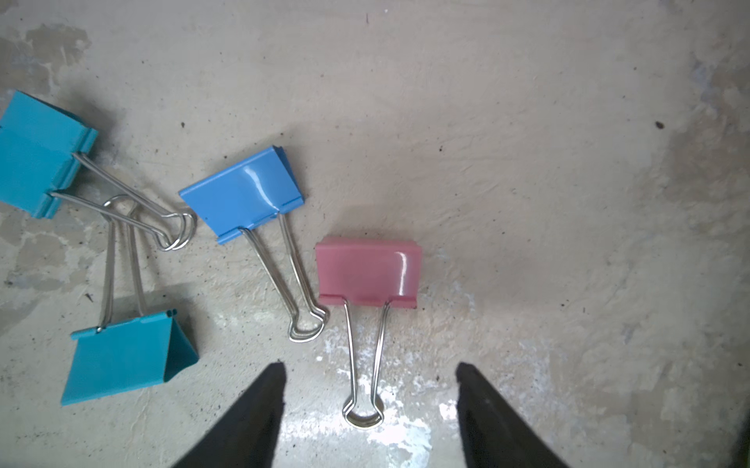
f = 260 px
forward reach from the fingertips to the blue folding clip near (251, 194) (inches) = 3
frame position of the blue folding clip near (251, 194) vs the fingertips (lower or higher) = higher
